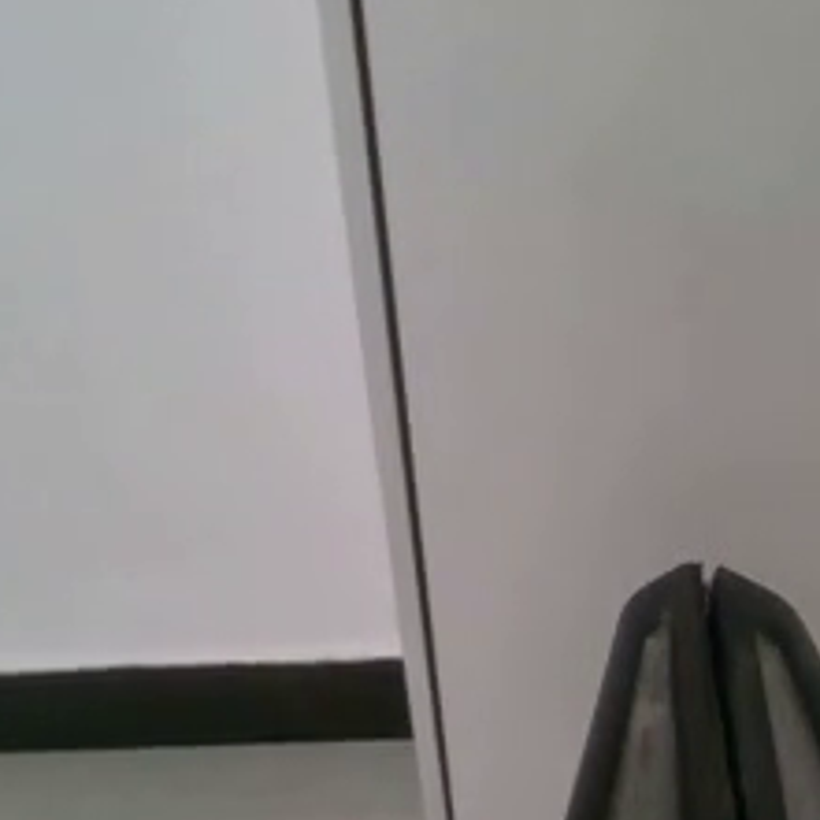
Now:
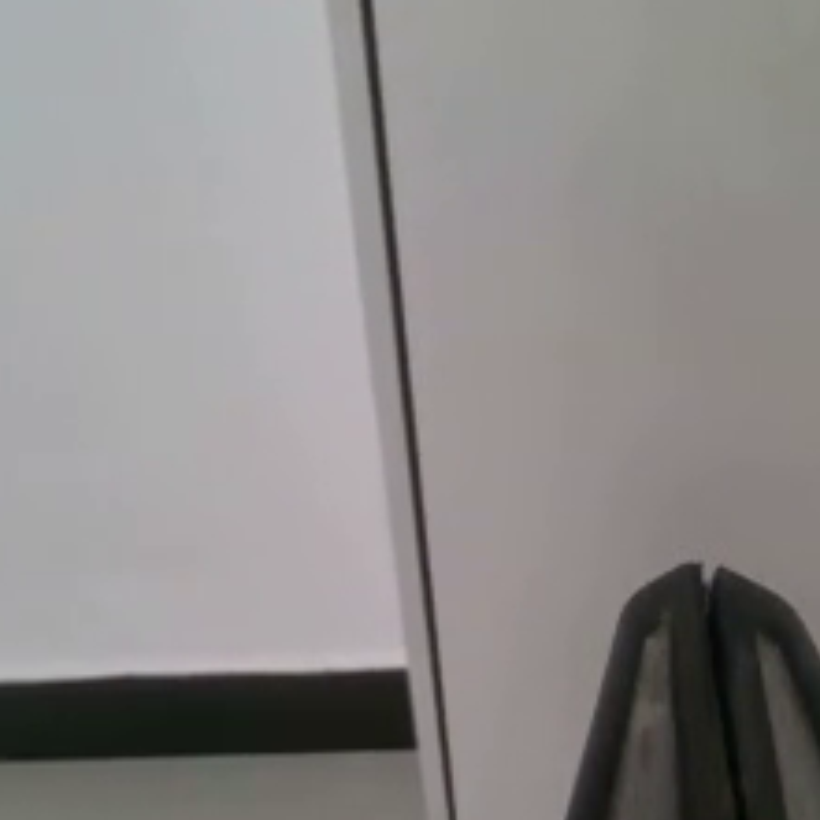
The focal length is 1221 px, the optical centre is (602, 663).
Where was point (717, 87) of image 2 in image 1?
[702, 77]
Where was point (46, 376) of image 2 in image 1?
[43, 370]
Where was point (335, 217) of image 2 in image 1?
[329, 209]
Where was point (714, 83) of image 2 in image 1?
[698, 74]
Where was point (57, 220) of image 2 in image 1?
[52, 215]
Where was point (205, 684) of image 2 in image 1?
[204, 676]
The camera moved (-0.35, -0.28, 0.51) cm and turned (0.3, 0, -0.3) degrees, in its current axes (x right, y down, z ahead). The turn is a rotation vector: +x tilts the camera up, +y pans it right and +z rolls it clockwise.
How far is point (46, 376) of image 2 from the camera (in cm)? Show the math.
Same point in image 1: (43, 370)
Lens distortion: small
Without the rotation = (43, 370) rotated by (-0.3, 0, 0.3) degrees = (45, 374)
Disparity in y = 374 - 376 = -2 px, too small to triangulate
Depth ≈ 68.2 cm
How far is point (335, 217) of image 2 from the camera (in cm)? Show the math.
Same point in image 1: (329, 209)
Lens distortion: small
Without the rotation = (329, 209) rotated by (-0.3, 0, 0.3) degrees = (332, 215)
Disparity in x = 332 - 335 = -3 px, too small to triangulate
Depth ≈ 63.2 cm
